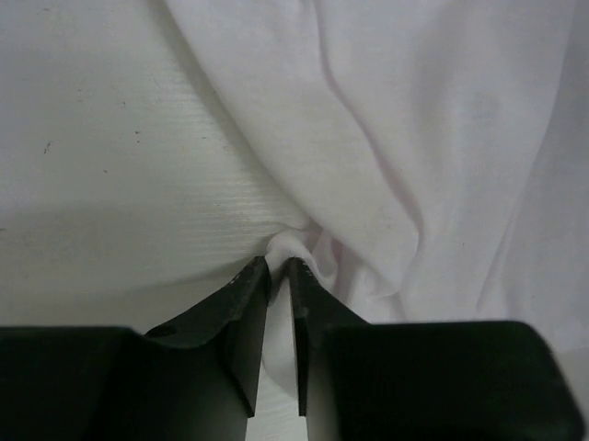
The distance from the camera to pixel (233,317) is 8.4 cm.
The distance from the camera to pixel (426,176) is 16.3 cm.
As far as I can tell, pixel (471,225) is 17.7 cm from the camera.
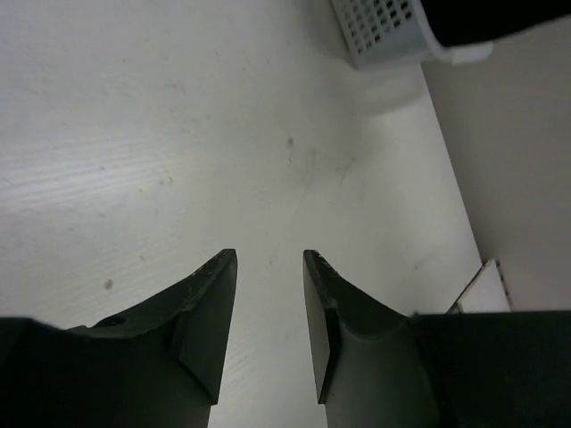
The distance from the camera to pixel (475,271) is 57.9 cm.
The distance from the camera to pixel (436,269) is 48.5 cm.
As far as I can tell, pixel (253,88) is 30.8 cm from the camera.
